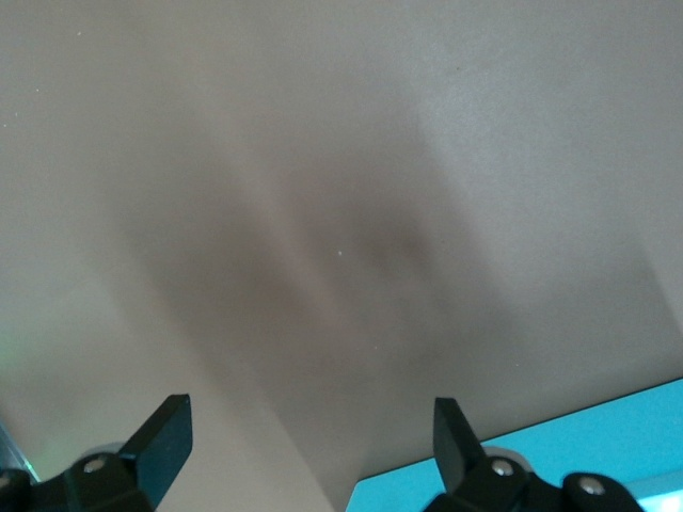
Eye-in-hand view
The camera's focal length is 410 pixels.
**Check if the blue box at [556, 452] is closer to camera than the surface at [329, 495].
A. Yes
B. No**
A. Yes

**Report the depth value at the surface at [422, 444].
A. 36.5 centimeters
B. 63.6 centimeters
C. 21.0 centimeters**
A. 36.5 centimeters

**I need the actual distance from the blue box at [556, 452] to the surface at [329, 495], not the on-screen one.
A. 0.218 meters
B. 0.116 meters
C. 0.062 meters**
A. 0.218 meters

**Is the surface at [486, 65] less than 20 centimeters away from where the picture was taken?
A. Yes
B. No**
B. No

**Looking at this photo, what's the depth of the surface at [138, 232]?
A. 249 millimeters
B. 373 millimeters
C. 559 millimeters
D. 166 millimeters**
B. 373 millimeters

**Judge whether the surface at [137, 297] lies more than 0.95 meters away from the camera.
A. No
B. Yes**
A. No

